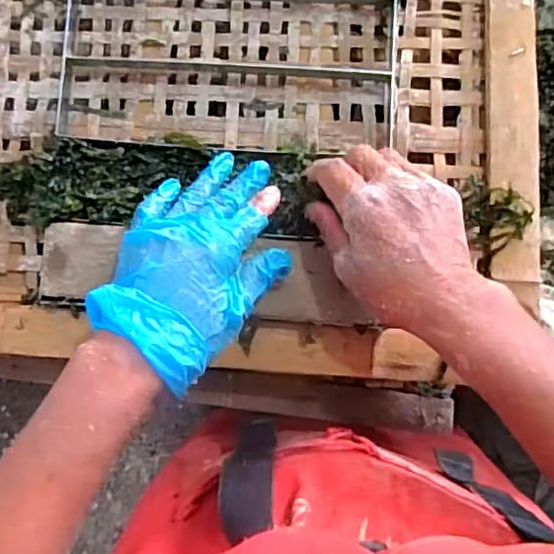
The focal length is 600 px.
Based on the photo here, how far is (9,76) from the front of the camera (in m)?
0.446

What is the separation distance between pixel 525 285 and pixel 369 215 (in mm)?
157

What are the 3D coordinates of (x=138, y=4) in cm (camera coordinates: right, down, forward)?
(-10.7, -21.2, 44.7)

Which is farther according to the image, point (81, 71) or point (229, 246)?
point (81, 71)

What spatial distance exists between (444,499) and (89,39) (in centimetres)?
40.4

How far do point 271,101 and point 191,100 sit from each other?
0.200 ft

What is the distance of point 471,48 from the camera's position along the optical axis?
458 millimetres

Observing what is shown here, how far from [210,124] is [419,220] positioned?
0.182 metres

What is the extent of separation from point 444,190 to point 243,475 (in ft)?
0.670

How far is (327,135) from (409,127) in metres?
0.060

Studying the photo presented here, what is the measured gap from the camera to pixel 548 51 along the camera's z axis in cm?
54.6

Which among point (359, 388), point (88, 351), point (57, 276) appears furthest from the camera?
point (359, 388)

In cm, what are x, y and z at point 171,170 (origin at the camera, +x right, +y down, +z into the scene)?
(-7.7, -7.8, 43.2)

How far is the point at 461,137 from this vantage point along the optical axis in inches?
17.62

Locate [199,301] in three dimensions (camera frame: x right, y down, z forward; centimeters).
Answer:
(-4.5, 1.4, 34.9)

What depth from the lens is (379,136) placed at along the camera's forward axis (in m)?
0.443

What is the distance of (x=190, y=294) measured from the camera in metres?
0.349

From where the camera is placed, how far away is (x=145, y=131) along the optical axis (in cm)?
44.4

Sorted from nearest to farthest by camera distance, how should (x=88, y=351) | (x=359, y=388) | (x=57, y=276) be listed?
(x=88, y=351), (x=57, y=276), (x=359, y=388)

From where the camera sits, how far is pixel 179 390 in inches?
13.79

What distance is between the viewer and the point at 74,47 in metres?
0.443

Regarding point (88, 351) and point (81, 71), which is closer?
point (88, 351)

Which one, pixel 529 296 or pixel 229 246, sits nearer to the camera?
pixel 229 246
